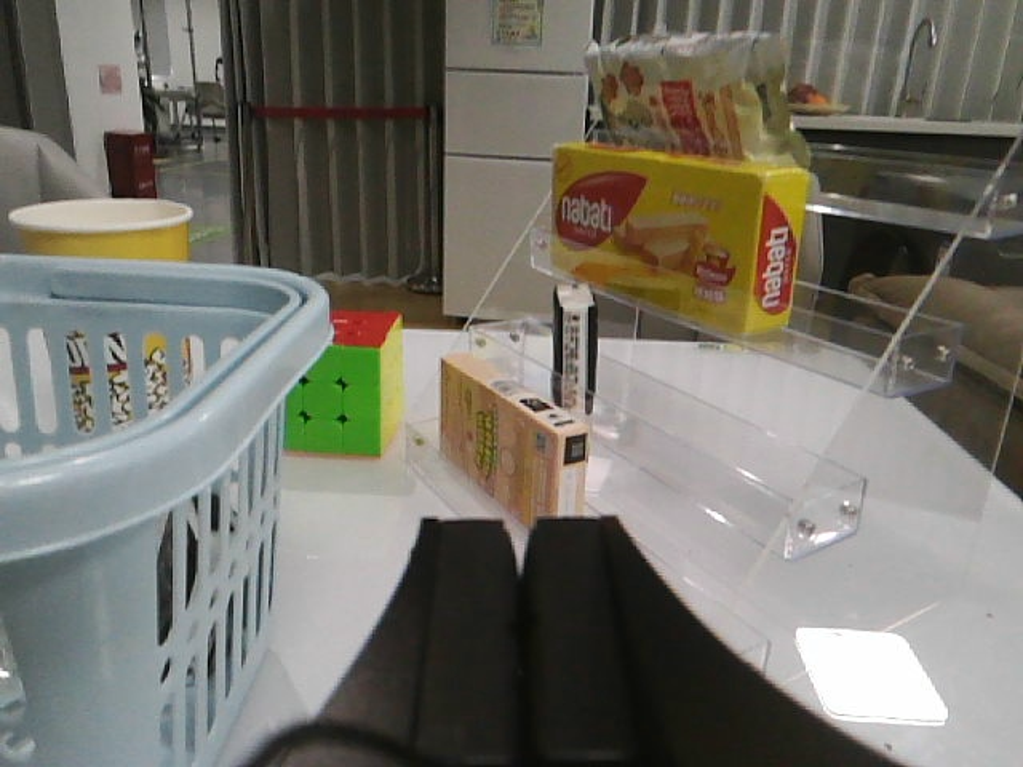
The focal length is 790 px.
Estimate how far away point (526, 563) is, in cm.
10.3
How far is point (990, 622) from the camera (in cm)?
45.2
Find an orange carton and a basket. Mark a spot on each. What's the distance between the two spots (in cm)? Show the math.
Orange carton: at (691, 235), depth ≈ 47.1 cm
Basket: at (139, 515), depth ≈ 20.3 cm
Difference in the image plane ≈ 23.5 cm
Depth difference = 47.1 - 20.3 = 26.8 cm
Total distance = √(difference in the image plane² + depth difference²) = √(23.5² + 26.8²) = 35.6 cm
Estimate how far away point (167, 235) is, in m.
0.557
